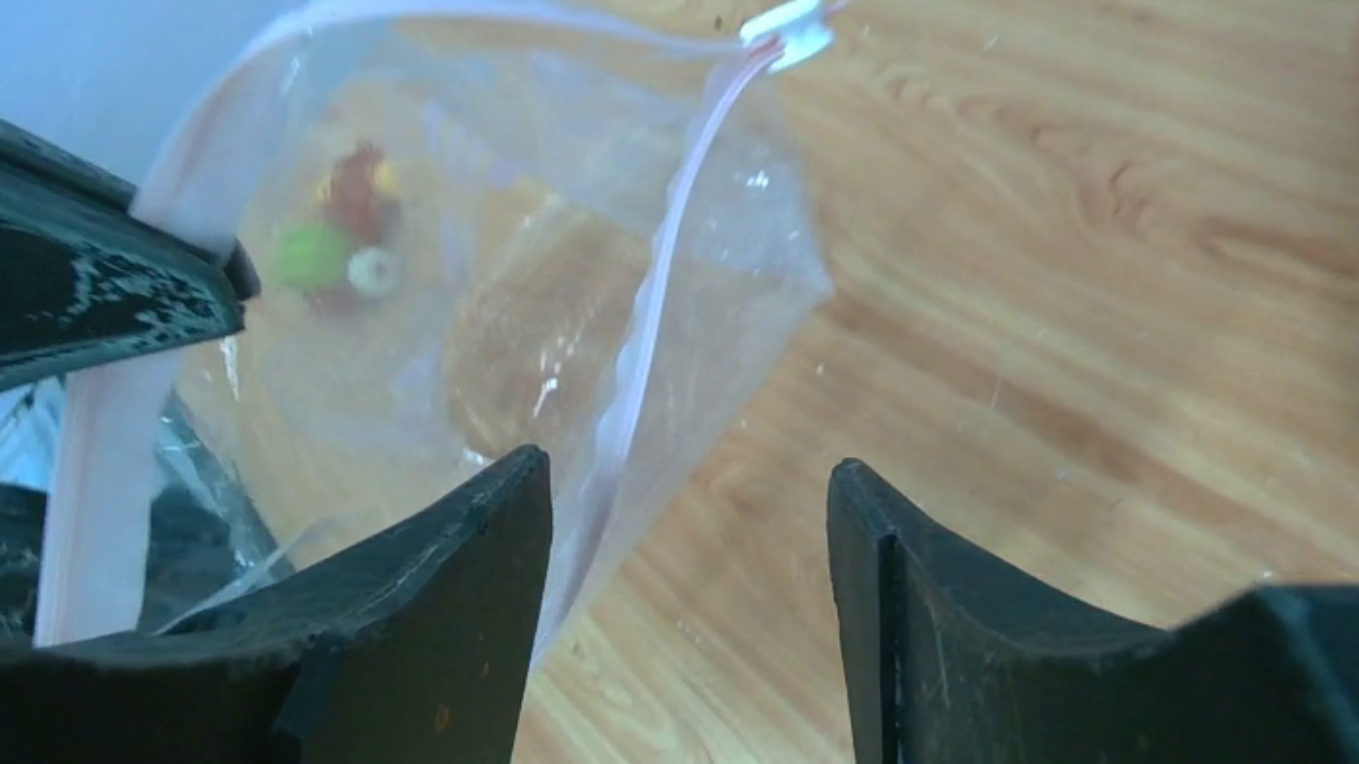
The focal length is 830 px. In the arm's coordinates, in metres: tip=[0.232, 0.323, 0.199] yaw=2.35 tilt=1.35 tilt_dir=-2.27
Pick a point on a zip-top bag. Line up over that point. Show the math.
Zip-top bag: pixel (491, 167)
Spot straight below the gripper: (910, 622)
Offset right in the picture ≈ -0.216 m
Offset up in the picture ≈ 0.269 m
Picture right, in the arm's axes = (cos(yaw), sin(yaw)) = (cos(2.35), sin(2.35)) = (-0.703, 0.711)
Picture up, in the arm's axes = (-sin(yaw), cos(yaw)) = (-0.711, -0.703)
Move = offset right · picture right + offset up · picture up = -0.216 · (-0.703, 0.711) + 0.269 · (-0.711, -0.703) = (-0.039, -0.343) m
Target = tip + move = (0.232, 0.323) + (-0.039, -0.343) = (0.193, -0.020) m
Distance to move = √((-0.039)² + (-0.343)²) = 0.345 m
Lined up already (within 0.02 m)? 0.345 ≥ 0.02, so no
